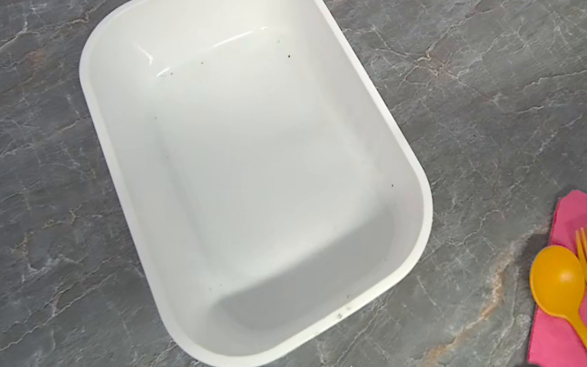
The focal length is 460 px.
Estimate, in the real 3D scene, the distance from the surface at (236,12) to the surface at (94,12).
approx 135 mm

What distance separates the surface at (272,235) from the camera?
About 338 mm.

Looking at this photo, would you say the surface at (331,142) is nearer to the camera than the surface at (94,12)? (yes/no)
Yes

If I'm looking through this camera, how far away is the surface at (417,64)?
Roughly 369 mm.

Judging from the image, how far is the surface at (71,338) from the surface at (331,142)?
I'd say 207 mm.

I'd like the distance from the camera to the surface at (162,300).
Close to 273 mm.

